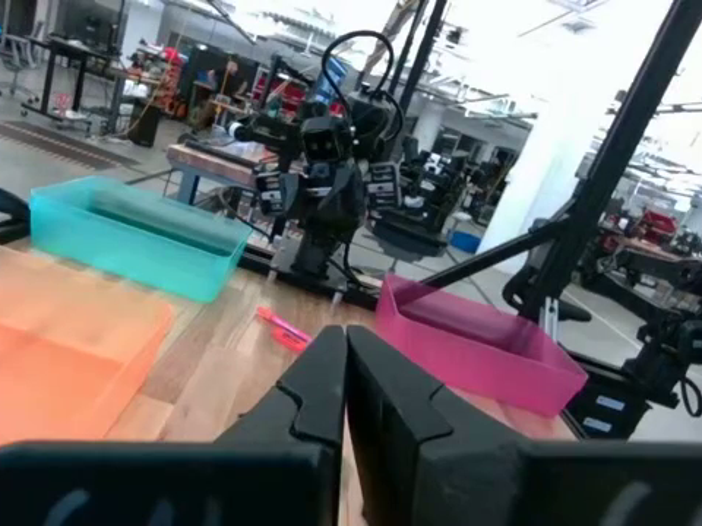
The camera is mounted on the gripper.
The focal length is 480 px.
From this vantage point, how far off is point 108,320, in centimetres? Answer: 40.3 cm
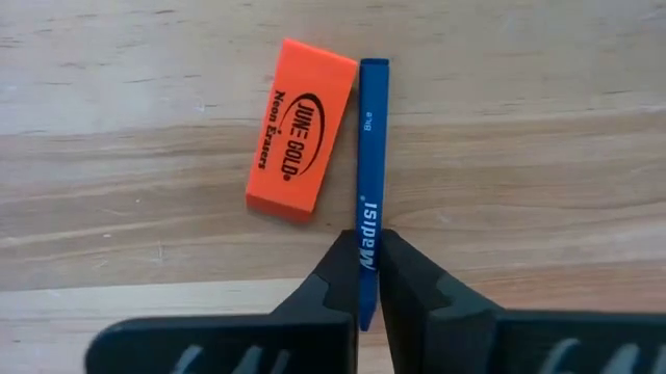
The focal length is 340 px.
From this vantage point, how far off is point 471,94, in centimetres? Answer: 9.0 cm
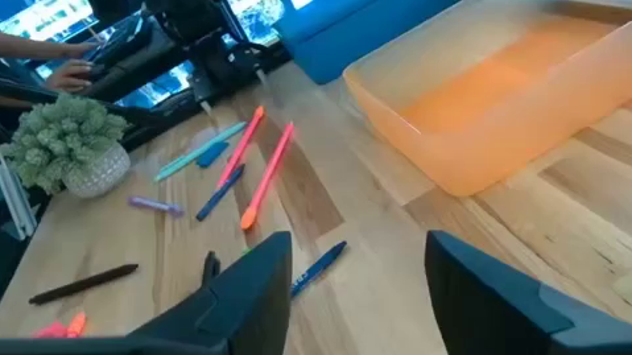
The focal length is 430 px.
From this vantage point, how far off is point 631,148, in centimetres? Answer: 28.6 cm
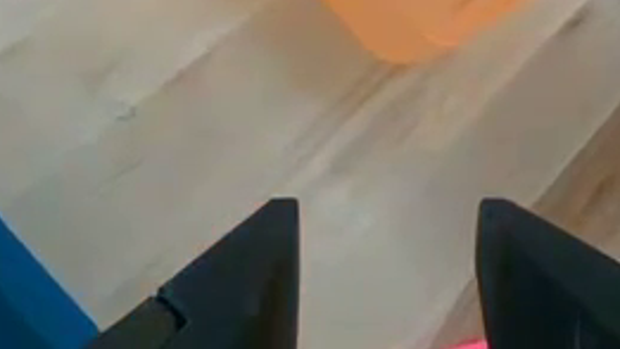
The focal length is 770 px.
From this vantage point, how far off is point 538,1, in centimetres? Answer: 35.3 cm
